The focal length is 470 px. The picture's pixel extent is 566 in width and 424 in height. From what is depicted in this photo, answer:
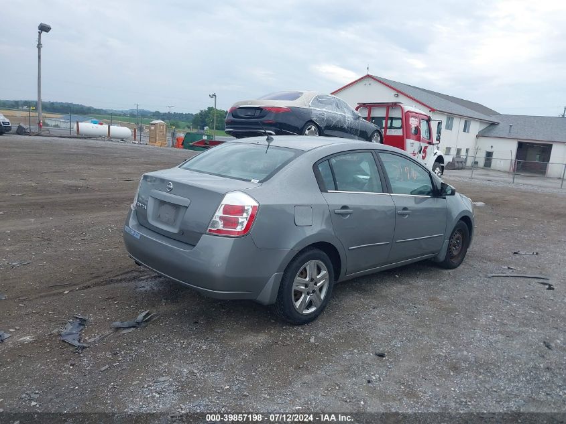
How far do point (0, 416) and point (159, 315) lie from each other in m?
1.58

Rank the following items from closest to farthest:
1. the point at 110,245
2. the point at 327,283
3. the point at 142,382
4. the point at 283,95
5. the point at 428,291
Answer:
the point at 142,382 < the point at 327,283 < the point at 428,291 < the point at 110,245 < the point at 283,95

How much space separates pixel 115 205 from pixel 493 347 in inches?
279

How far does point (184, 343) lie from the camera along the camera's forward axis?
369cm

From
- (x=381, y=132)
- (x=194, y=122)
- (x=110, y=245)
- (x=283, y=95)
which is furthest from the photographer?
(x=194, y=122)

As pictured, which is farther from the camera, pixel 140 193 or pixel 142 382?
pixel 140 193

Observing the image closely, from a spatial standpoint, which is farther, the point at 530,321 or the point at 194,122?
the point at 194,122

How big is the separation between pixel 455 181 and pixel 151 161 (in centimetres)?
1244

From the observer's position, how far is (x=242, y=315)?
14.0 ft

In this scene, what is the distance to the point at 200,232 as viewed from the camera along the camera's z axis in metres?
3.68

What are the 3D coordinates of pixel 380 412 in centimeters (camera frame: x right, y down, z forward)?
(62, 128, 298)

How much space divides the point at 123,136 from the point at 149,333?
3714cm

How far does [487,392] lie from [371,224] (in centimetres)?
185

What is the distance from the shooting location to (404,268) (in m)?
6.04

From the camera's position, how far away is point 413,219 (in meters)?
5.16

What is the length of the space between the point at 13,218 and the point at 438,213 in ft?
20.6

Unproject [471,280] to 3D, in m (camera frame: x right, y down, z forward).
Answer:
(2.32, 0.85, 5.75)

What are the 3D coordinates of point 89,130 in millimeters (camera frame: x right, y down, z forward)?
(-14753, -6240, 35520)

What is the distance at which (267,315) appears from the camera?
4.30m

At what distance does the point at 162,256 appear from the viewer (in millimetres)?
3886

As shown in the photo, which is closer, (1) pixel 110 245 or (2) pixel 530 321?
(2) pixel 530 321

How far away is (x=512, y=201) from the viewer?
13.9 meters

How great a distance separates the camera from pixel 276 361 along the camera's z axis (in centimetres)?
352
